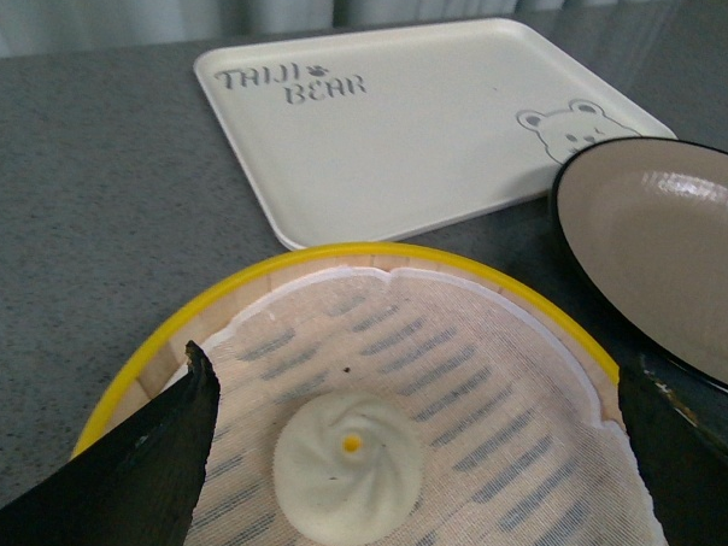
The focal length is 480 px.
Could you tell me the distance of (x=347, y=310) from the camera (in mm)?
246

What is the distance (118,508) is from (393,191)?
307mm

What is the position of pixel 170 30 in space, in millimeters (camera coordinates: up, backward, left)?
(235, -470, 188)

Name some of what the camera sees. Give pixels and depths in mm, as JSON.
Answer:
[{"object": "bear drawing", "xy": [577, 128], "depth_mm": 444}, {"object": "bun", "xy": [348, 467], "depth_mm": 172}]

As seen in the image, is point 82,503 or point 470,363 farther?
point 470,363

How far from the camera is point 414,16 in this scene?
22.34 inches

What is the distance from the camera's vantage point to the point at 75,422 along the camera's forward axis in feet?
0.742

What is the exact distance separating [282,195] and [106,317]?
13.7 cm

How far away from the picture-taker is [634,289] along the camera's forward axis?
28.6 centimetres

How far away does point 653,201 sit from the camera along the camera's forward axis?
343 millimetres

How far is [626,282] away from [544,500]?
0.151 m

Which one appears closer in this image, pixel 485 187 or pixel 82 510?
pixel 82 510

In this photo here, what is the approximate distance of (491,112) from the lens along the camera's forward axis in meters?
0.448

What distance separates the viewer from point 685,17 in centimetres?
67.0

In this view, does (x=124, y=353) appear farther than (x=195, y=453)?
Yes

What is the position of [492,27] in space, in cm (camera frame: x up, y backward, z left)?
(29.4, -57.4, -15.4)

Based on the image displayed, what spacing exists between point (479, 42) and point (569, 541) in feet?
1.728

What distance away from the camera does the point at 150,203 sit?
1.060 feet
